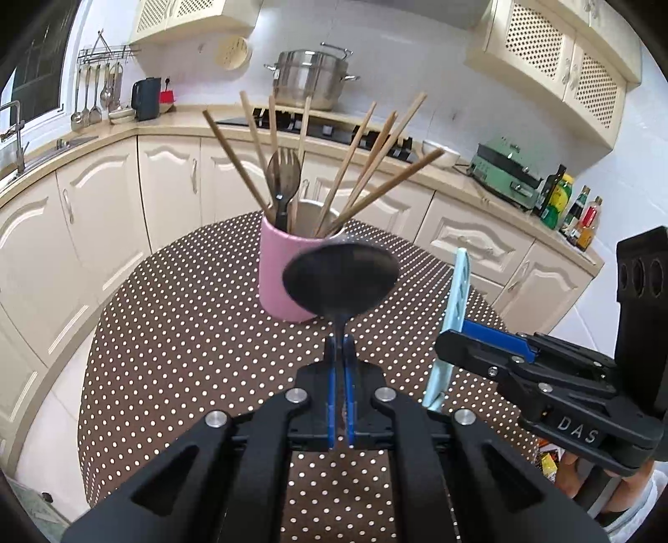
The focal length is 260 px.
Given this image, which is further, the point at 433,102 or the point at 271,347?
the point at 433,102

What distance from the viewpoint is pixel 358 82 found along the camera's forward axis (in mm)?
956

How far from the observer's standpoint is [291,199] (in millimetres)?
232

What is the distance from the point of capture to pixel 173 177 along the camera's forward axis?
2.716 ft

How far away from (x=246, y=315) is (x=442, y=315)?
0.843 ft

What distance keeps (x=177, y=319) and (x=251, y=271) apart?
118mm

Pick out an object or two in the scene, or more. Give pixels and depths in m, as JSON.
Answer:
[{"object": "metal spoon", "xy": [340, 280], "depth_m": 0.109}, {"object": "pink utensil holder", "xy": [273, 270], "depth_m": 0.239}, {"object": "round dotted table", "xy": [175, 334], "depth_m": 0.226}, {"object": "steel pot", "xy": [311, 79], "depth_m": 0.727}, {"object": "dark fork", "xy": [284, 176], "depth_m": 0.218}]

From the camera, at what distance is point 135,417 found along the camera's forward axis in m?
0.147

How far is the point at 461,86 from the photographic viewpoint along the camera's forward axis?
840mm

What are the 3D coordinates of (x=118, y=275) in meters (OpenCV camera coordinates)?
(-1.051, -0.022, 0.916)

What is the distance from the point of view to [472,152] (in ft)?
3.373

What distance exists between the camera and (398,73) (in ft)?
2.901

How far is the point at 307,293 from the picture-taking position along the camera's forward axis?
0.364ft

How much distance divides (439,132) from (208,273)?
1196mm

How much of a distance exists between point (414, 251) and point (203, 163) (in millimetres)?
789

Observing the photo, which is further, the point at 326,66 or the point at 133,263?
the point at 133,263

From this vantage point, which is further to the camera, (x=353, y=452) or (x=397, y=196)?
(x=397, y=196)

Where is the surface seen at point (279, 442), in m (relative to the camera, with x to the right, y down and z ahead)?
(-0.014, 0.041, 0.055)
